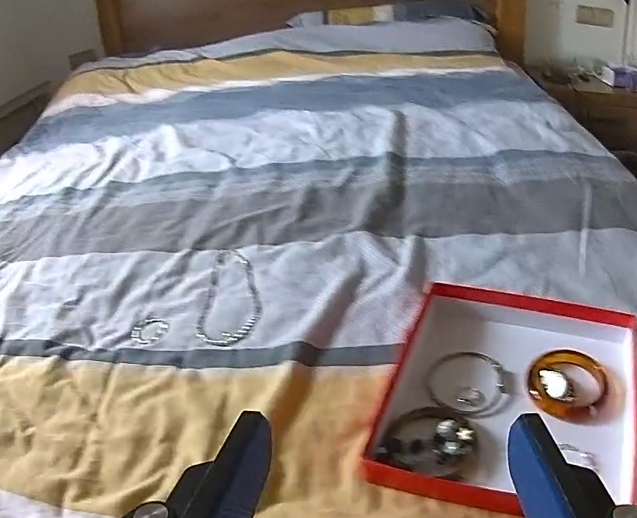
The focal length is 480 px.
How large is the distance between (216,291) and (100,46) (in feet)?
6.772

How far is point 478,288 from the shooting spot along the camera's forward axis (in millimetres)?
442

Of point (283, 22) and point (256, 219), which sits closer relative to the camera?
point (256, 219)

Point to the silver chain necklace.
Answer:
(226, 304)

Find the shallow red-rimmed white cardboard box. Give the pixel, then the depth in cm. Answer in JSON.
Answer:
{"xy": [635, 391], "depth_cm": 32.1}

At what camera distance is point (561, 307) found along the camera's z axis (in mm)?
408

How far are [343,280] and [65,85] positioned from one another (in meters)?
1.726

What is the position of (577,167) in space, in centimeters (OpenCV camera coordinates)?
(41.1, -15.6, 68.9)

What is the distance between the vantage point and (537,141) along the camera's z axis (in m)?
0.803

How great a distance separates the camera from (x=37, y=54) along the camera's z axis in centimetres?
203.8

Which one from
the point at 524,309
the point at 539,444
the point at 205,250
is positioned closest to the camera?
the point at 539,444

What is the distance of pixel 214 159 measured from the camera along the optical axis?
0.916 metres

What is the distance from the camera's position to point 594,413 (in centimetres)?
34.1

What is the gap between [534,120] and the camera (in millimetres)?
904

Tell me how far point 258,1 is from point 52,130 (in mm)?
968

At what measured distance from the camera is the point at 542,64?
1.794m

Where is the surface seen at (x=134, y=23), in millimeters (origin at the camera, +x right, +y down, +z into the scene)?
(-870, -1076, 1907)

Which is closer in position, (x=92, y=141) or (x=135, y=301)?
(x=135, y=301)

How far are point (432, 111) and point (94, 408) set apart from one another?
0.886 meters
